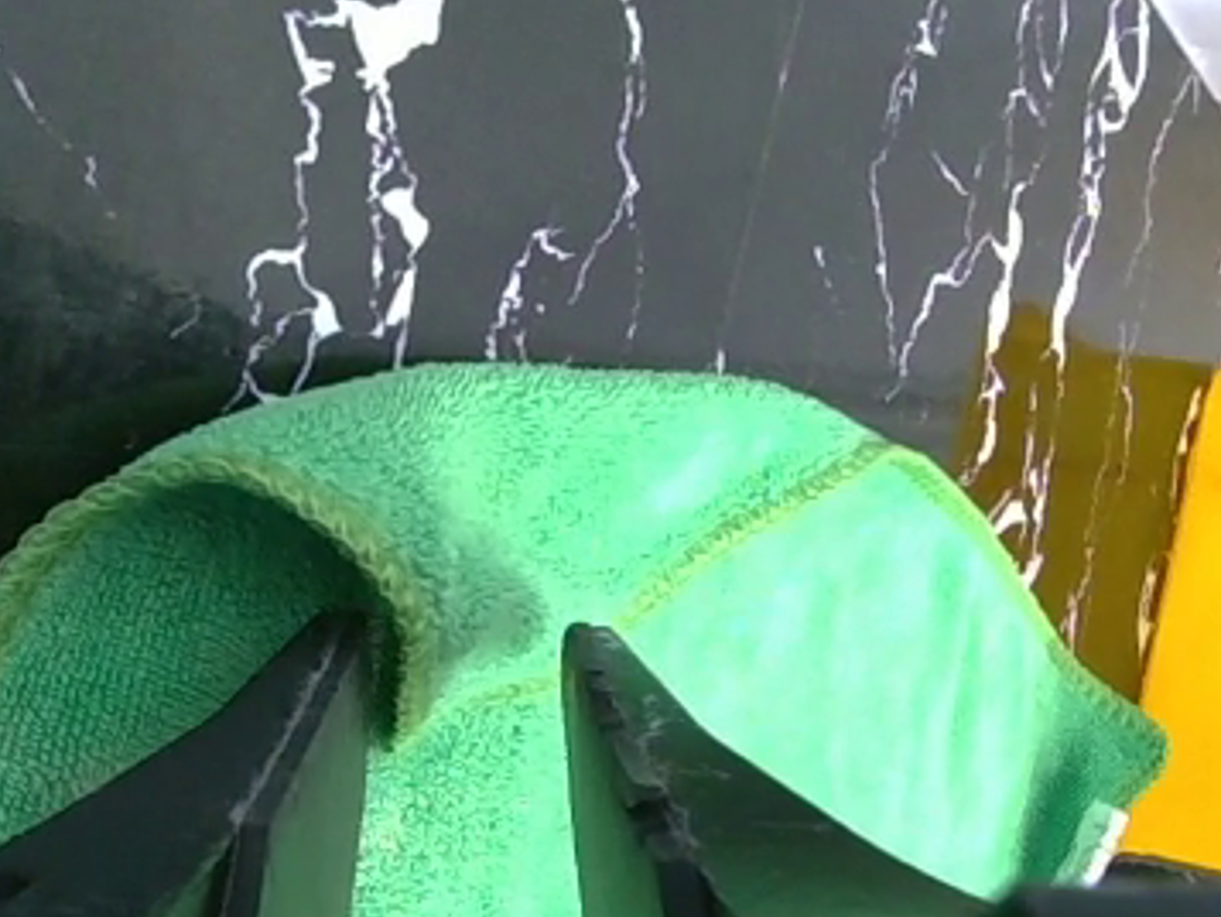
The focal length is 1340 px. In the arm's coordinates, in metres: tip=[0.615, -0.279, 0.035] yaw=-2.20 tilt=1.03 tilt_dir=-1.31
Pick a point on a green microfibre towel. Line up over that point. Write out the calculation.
Green microfibre towel: at (805, 579)
Where the gripper would land: (437, 657)
Gap right in the picture ≈ 0.097 m
Gap up in the picture ≈ -0.005 m, ignoring height (the point only appears above the landing spot because of the viewpoint)
Picture right, in the arm's axes = (cos(yaw), sin(yaw)) = (cos(-2.20), sin(-2.20)) = (-0.589, -0.808)
Picture up, in the arm's axes = (-sin(yaw), cos(yaw)) = (0.808, -0.589)
Move = gap right × picture right + gap up × picture up = 0.097 × (-0.589, -0.808) + (-0.005) × (0.808, -0.589) = (-0.061, -0.075) m
Goal = tip + move = (0.615, -0.279) + (-0.061, -0.075) = (0.554, -0.354) m
Distance to move = √((-0.061)² + (-0.075)²) = 0.097 m
Lined up before moving (within 0.02 m)? 0.097 ≥ 0.02, so no
